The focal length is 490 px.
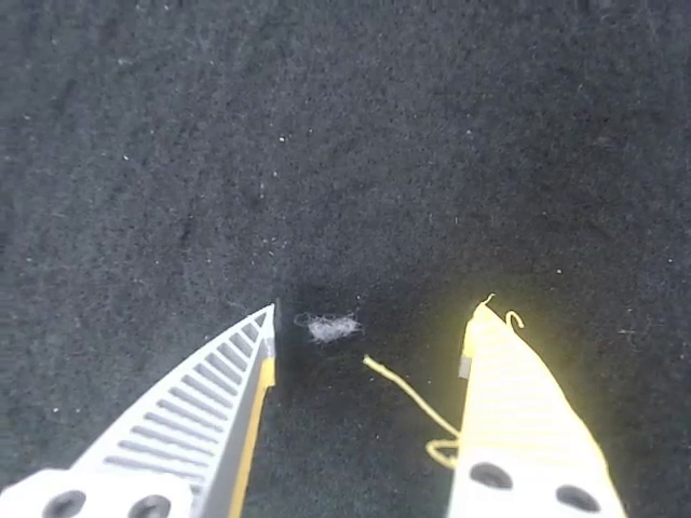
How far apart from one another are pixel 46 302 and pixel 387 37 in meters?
0.114

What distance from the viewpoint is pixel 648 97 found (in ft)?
0.459

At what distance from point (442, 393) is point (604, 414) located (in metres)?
0.051

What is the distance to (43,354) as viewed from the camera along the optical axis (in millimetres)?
130

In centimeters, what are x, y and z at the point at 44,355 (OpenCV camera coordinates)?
(-7.6, 2.7, 13.0)

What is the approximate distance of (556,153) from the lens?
0.139 metres

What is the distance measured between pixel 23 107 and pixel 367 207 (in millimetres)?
92

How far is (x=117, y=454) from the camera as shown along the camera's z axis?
0.261 ft

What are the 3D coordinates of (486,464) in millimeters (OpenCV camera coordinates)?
(25, 34, 79)

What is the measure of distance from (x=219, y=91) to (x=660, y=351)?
0.148 metres

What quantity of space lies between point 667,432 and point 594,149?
9.0cm

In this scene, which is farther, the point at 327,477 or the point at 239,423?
the point at 327,477

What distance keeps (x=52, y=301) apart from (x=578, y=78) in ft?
0.509

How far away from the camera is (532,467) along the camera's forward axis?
3.07 inches

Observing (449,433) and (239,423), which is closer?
(239,423)

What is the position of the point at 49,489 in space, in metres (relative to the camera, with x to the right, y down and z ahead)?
(-0.040, 0.033, 0.069)

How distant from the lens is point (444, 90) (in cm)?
13.5

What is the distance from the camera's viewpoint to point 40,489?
69mm

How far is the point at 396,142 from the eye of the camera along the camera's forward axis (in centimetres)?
13.4

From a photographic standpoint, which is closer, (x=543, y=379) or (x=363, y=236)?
(x=543, y=379)

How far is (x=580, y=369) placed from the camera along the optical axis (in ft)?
0.475
